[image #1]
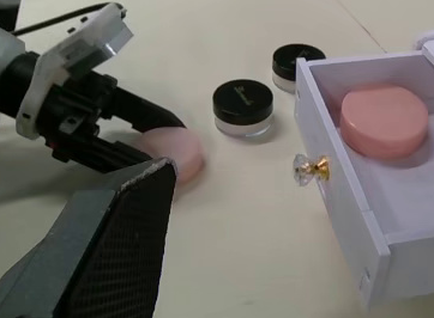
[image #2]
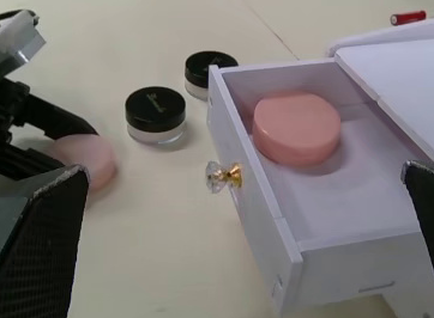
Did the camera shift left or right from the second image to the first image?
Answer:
left
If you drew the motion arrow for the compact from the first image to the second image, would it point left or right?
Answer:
left
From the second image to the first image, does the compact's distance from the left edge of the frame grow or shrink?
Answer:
grow
